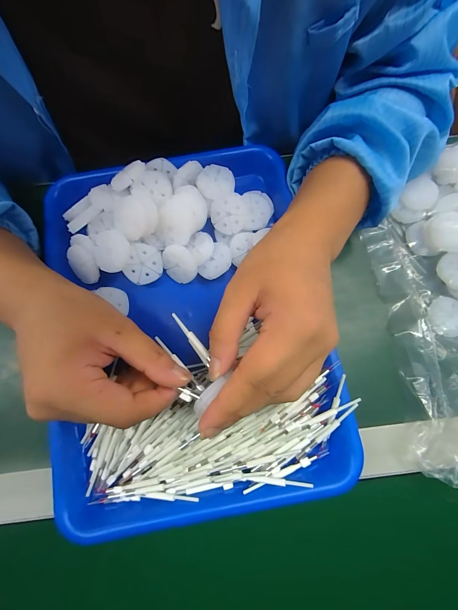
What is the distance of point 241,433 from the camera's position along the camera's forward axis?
0.23 meters

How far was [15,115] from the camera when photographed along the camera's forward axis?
0.23m

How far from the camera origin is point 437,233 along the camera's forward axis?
263mm

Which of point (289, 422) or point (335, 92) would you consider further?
point (335, 92)

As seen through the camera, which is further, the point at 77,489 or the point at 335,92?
the point at 335,92

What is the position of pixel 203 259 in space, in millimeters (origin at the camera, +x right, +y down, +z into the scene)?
(-25, -45, 264)

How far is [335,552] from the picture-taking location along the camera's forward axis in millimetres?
625

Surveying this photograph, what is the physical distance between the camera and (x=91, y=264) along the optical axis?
252 mm

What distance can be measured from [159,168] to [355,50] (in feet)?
0.64

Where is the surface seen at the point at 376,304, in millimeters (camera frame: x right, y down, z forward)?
(152, 0, 277)

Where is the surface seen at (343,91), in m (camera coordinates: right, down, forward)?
(0.105, -0.197, 0.247)

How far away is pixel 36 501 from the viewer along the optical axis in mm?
412

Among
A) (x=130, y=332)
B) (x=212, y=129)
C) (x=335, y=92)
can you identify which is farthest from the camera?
(x=212, y=129)

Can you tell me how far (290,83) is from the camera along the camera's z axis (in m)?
0.24

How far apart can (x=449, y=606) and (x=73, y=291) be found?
0.77 meters

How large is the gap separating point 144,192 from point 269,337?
19.8 cm

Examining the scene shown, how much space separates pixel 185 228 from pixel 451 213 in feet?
0.86

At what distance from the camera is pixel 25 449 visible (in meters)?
0.25

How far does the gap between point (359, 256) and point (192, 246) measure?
0.581ft

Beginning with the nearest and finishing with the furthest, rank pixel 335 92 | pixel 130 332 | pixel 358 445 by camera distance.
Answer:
pixel 130 332 < pixel 358 445 < pixel 335 92

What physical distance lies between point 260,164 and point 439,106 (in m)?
0.16

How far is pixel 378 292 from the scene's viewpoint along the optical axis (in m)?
0.28

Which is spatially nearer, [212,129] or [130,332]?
[130,332]
